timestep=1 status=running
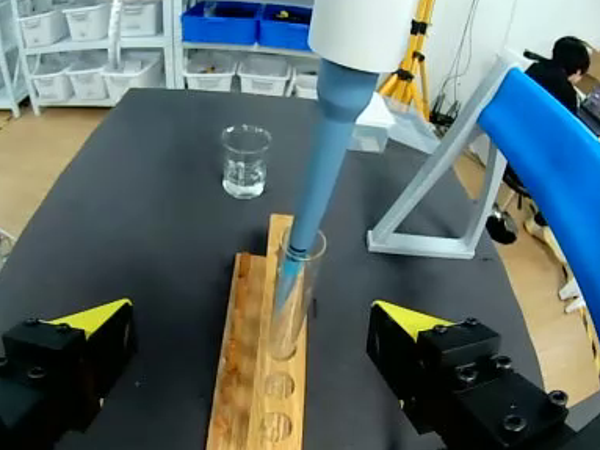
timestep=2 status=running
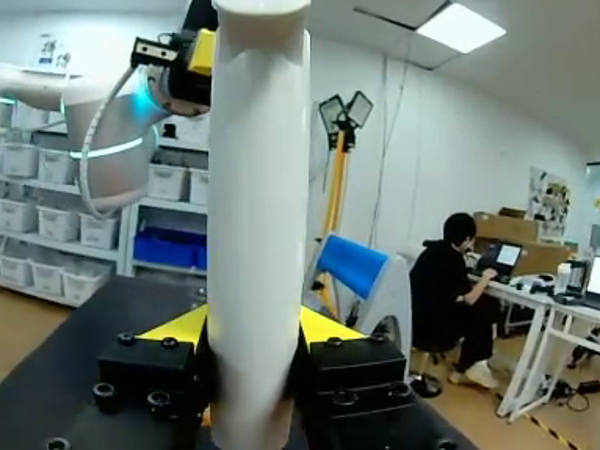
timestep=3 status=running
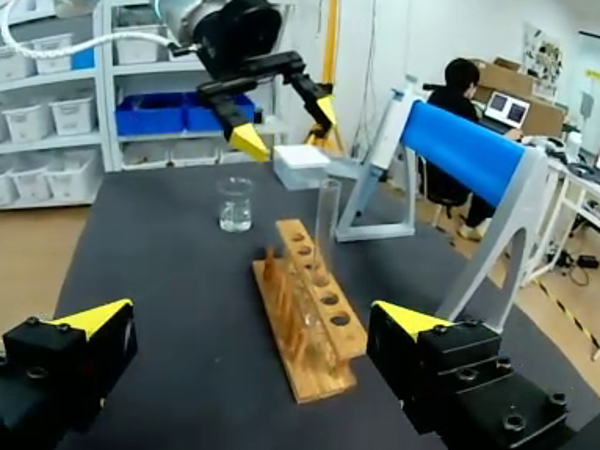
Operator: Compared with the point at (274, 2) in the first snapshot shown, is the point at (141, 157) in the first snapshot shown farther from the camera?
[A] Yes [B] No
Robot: B
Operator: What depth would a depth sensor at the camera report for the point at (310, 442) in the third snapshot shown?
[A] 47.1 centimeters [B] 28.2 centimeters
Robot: B
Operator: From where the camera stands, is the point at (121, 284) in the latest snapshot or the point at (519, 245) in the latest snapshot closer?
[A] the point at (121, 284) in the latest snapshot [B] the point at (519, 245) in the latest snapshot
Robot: B
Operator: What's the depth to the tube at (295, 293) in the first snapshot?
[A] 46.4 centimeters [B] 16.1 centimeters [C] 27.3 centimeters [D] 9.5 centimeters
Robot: B
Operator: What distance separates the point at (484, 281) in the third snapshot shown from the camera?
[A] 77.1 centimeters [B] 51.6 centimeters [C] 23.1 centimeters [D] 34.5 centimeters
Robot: B
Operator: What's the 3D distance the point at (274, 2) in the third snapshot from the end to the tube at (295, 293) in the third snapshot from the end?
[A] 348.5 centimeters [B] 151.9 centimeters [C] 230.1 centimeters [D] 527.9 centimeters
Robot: C
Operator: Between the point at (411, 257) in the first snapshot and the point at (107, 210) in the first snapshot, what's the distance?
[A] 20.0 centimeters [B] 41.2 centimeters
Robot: B
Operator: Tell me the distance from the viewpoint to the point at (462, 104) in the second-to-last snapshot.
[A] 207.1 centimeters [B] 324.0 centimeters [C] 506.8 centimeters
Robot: B
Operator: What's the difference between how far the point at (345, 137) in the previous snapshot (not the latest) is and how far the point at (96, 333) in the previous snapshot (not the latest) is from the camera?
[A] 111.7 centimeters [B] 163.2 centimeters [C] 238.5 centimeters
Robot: B
